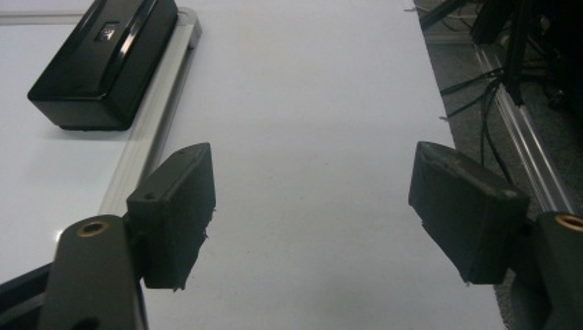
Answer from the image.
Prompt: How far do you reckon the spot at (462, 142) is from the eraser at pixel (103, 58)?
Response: Around 109.8 cm.

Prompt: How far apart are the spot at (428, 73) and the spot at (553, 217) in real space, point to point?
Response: Around 16.8 cm.

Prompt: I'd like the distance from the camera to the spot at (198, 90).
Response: Around 21.3 cm.

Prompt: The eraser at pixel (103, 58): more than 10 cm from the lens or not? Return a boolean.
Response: True

